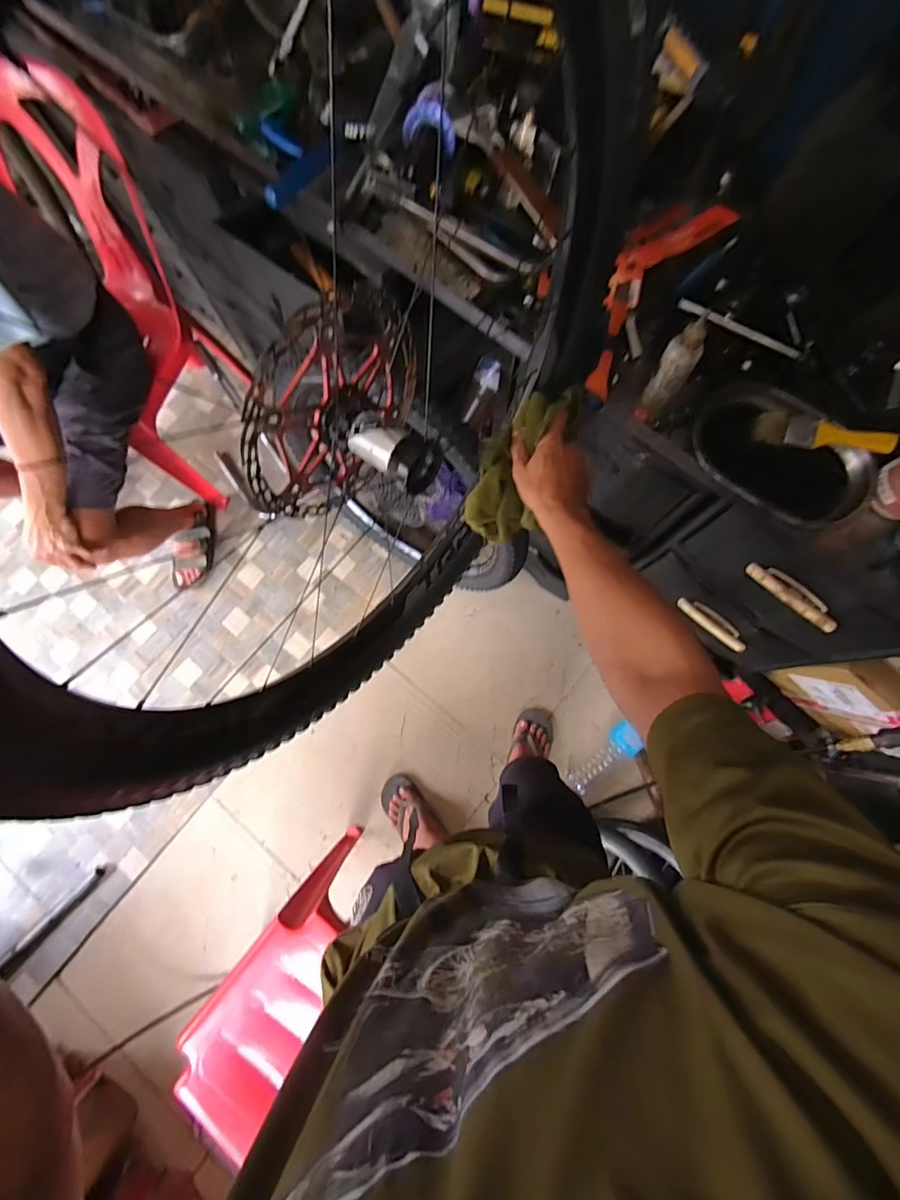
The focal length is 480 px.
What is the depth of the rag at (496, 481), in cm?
62.0
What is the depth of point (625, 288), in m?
0.606
